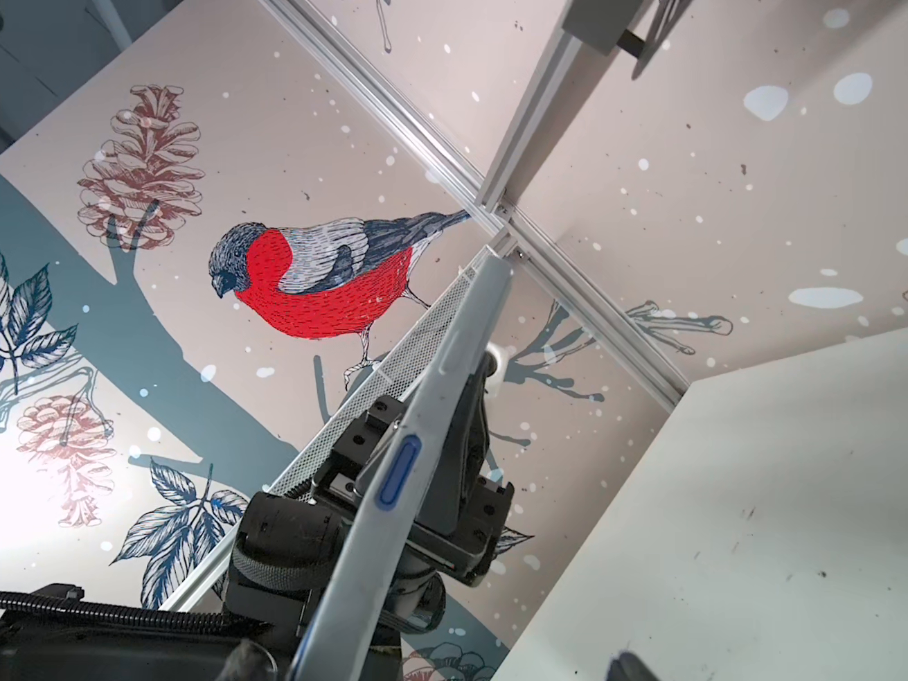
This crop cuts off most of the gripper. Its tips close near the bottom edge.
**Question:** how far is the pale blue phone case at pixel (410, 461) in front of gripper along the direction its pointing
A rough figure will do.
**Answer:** 4 cm.

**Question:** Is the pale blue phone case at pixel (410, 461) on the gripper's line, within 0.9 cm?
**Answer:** No.

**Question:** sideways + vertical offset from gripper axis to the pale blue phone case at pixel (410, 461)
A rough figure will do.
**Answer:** Left by 1 cm, then up by 2 cm.

